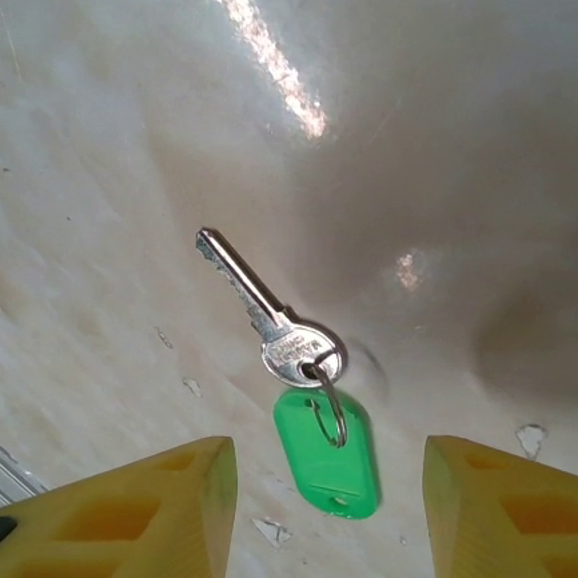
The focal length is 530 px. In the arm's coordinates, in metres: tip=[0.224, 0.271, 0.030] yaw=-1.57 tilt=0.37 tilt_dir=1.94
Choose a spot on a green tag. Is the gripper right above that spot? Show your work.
Green tag: pixel (337, 478)
Where the gripper would land: (365, 376)
Offset right in the image ≈ -0.005 m
Offset up in the image ≈ -0.037 m
Image right, in the arm's axes = (cos(yaw), sin(yaw)) = (cos(-1.57), sin(-1.57)) = (0.001, -1.000)
Image up, in the arm's axes = (-sin(yaw), cos(yaw)) = (1.000, 0.001)
Move = offset right · image right + offset up · image up = -0.005 · (0.001, -1.000) + (-0.037) · (1.000, 0.001) = (-0.037, 0.005) m
Target = tip + move = (0.224, 0.271) + (-0.037, 0.005) = (0.187, 0.276) m
Distance to move = √((-0.037)² + 0.005²) = 0.037 m
Lined up (within 0.02 m)? 0.037 ≥ 0.02, so no
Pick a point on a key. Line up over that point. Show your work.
Key: pixel (295, 343)
Where the gripper would land: (365, 376)
Offset right in the image ≈ -0.015 m
Offset up in the image ≈ 0.006 m
Image right, in the arm's axes = (cos(yaw), sin(yaw)) = (cos(-1.57), sin(-1.57)) = (0.001, -1.000)
Image up, in the arm's axes = (-sin(yaw), cos(yaw)) = (1.000, 0.001)
Move = offset right · image right + offset up · image up = -0.015 · (0.001, -1.000) + 0.006 · (1.000, 0.001) = (0.006, 0.015) m
Target = tip + move = (0.224, 0.271) + (0.006, 0.015) = (0.230, 0.286) m
Distance to move = √(0.006² + 0.015²) = 0.016 m
Already lined up (within 0.02 m)? 0.016 < 0.02, so yes
